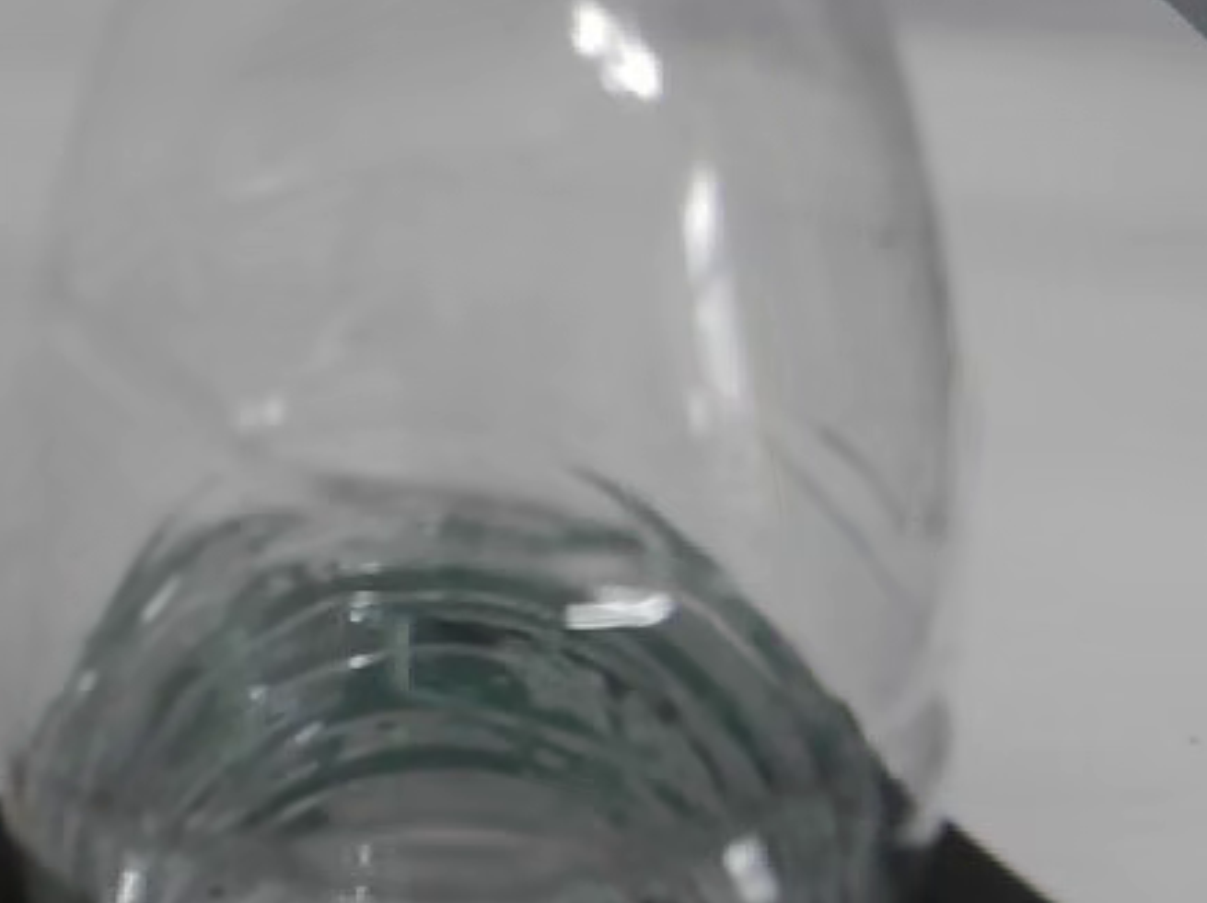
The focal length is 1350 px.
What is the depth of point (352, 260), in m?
0.359
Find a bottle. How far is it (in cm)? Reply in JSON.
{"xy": [473, 501], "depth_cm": 27.8}
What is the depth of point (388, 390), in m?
0.312
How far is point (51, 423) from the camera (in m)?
0.299
